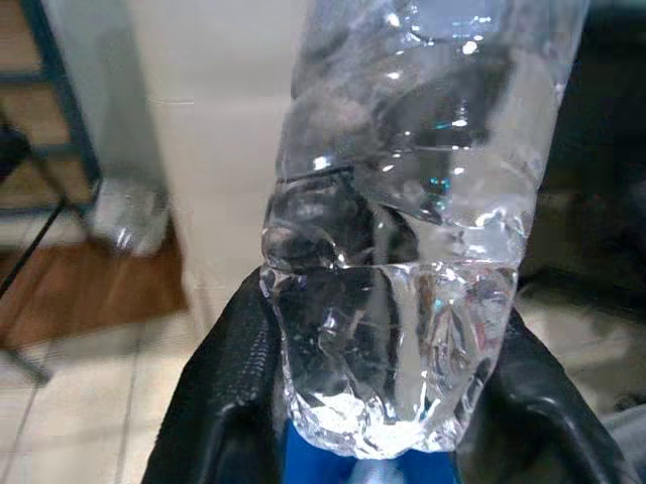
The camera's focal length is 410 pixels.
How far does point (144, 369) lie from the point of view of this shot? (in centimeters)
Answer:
85.6
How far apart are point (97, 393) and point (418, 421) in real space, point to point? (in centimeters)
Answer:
92.9
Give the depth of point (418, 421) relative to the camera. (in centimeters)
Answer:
7.0
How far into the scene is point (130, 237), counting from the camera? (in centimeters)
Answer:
103.3
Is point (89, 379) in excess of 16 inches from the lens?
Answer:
yep
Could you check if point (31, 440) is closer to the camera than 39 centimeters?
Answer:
nope
